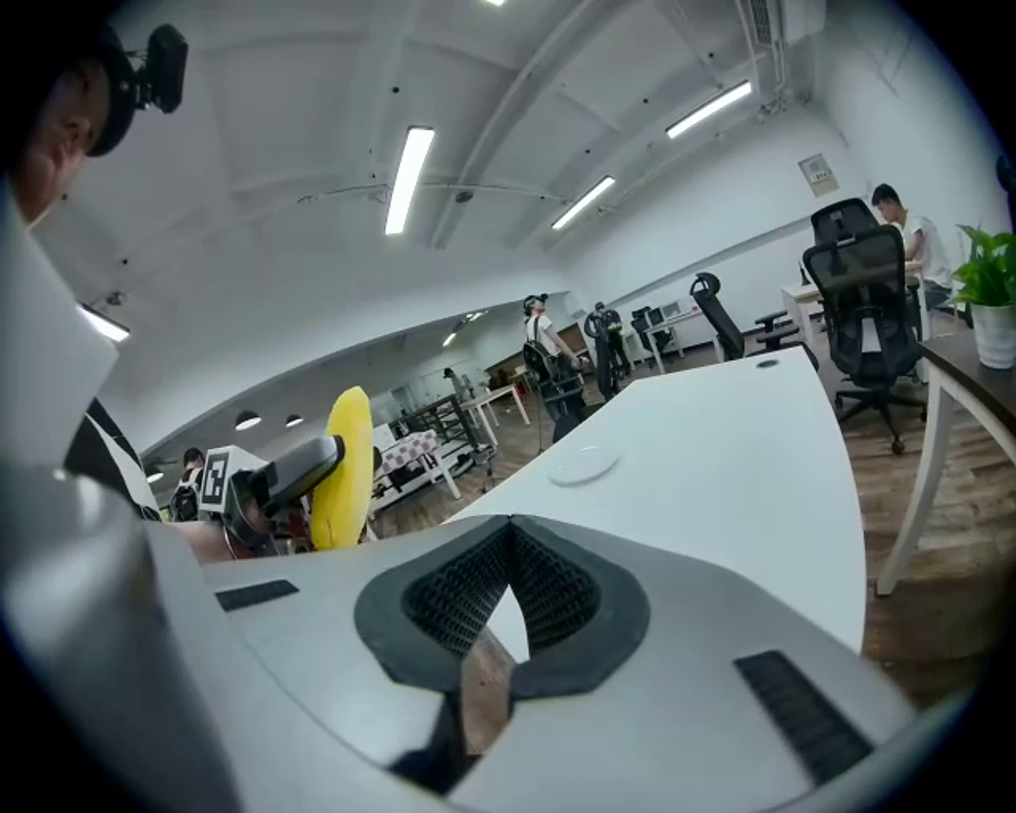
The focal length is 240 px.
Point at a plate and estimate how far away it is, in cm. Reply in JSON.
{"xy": [591, 461], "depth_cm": 46.6}
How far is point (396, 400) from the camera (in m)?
5.347
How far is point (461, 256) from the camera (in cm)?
386.1
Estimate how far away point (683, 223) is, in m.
2.904
